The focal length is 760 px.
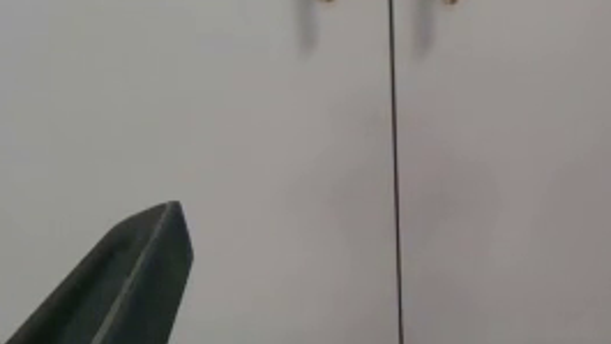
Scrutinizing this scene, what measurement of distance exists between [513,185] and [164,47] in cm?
27.6

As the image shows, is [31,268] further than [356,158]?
Yes

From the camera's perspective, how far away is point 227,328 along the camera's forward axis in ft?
2.31

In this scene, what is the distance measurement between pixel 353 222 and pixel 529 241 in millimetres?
145

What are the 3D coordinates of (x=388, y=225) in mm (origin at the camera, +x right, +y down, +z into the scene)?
(68, 44, 615)

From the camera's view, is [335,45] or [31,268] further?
[31,268]

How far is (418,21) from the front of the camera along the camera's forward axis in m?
0.52

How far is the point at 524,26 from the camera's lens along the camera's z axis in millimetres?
510

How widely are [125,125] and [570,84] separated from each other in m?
0.33

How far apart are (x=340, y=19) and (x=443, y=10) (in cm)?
7.1

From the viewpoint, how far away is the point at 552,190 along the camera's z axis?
1.880 feet

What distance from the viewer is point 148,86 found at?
22.86 inches

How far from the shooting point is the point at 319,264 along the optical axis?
648 mm

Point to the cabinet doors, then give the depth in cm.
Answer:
[372,109], 56.2 cm

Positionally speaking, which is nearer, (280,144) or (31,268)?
(280,144)

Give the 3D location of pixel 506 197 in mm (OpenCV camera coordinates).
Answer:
(158, 20, 584)

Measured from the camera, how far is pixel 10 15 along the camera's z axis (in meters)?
0.57

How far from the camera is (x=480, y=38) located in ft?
1.70
